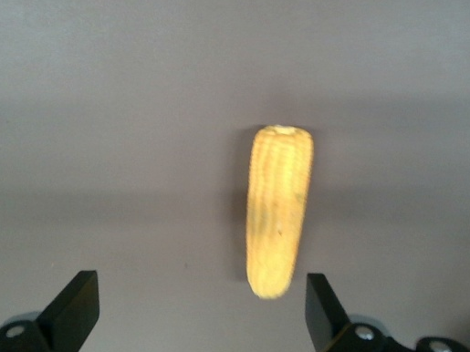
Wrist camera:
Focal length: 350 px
> Measure the gap from the fingertips to the corn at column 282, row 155. Tell me briefly.
Measured from the fingertips, the corn is 139mm away.
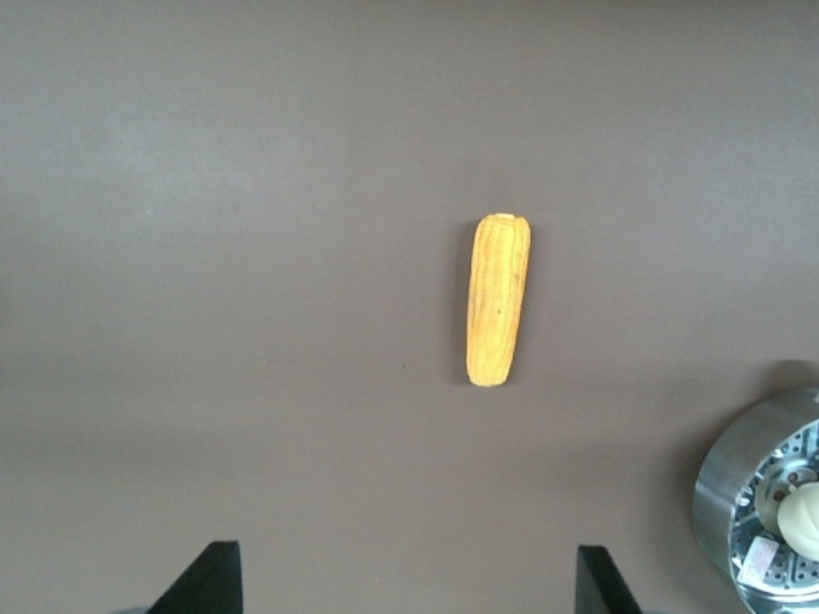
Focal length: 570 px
> Measure the gap from the fingertips to the corn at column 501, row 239. Tell me briefly.
Measured from the fingertips, the corn is 371mm away.
